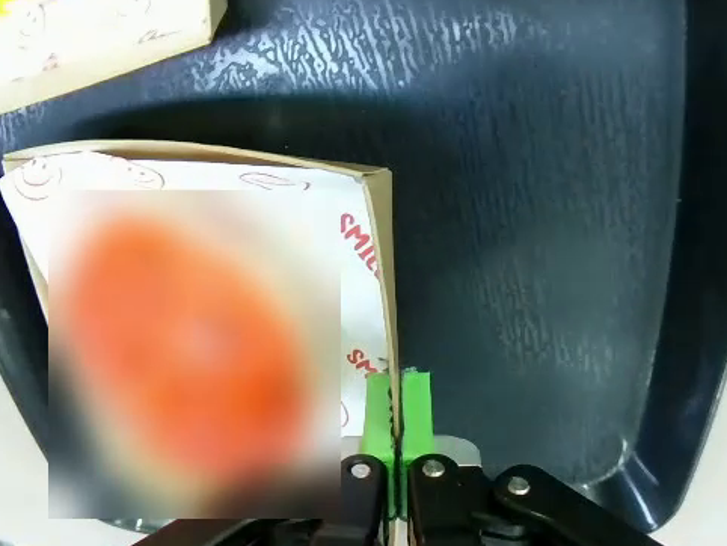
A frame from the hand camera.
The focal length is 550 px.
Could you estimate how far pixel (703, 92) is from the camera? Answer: Its depth is about 137 millimeters.
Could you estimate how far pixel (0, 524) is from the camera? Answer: Its depth is about 335 millimeters.
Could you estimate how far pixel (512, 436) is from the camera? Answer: Its depth is about 213 millimeters.
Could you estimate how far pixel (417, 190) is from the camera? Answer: Its depth is about 170 millimeters.
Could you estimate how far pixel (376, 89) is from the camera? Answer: Its depth is about 156 millimeters.
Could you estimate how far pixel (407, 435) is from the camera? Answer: Its depth is about 116 millimeters.
